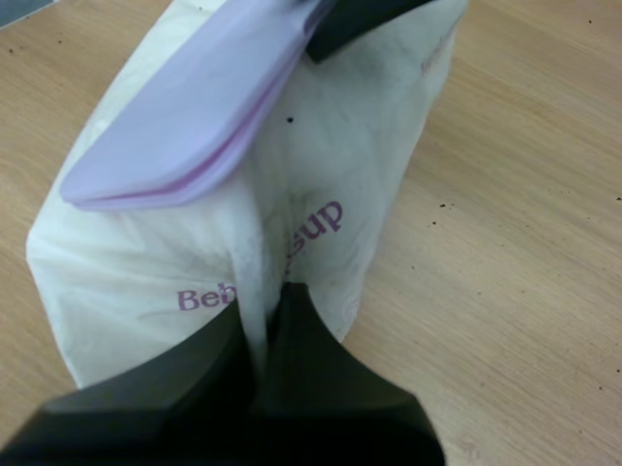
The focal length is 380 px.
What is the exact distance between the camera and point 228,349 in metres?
0.087

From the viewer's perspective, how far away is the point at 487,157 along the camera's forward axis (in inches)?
8.72

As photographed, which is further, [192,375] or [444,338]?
[444,338]

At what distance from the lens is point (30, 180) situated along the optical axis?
16.6 cm

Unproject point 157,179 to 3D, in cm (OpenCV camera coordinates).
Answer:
(-4.0, -1.3, 9.5)

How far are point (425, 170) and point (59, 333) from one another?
18.7 centimetres

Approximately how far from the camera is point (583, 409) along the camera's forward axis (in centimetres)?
16.3

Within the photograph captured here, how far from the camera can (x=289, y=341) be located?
0.087 meters

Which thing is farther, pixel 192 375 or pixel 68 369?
pixel 68 369

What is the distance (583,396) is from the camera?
165 mm

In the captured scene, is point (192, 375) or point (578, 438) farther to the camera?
point (578, 438)

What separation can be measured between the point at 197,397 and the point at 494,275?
16.4cm

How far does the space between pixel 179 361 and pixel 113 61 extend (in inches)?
7.62

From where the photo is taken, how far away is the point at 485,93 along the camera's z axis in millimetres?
247

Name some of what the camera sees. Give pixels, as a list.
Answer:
- wet wipes pack (131, 256)

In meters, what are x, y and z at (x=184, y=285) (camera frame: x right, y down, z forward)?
(-0.052, 0.021, 0.147)

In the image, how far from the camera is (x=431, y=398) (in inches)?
6.09

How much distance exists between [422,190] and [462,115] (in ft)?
0.226
